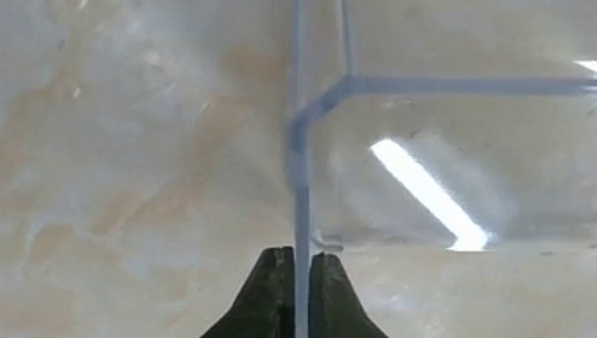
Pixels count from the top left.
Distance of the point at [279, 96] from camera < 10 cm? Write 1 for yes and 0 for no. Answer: 0
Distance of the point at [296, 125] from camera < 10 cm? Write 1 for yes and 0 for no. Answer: 0
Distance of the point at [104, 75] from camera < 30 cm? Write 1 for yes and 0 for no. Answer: 1
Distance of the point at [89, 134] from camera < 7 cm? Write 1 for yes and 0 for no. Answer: 0
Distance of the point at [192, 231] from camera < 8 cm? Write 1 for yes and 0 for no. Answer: 0
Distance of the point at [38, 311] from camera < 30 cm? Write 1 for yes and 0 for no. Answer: 1
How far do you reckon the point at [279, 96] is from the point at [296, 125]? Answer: Just about 0.8 cm.
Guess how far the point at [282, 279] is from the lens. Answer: 12.4 cm from the camera.
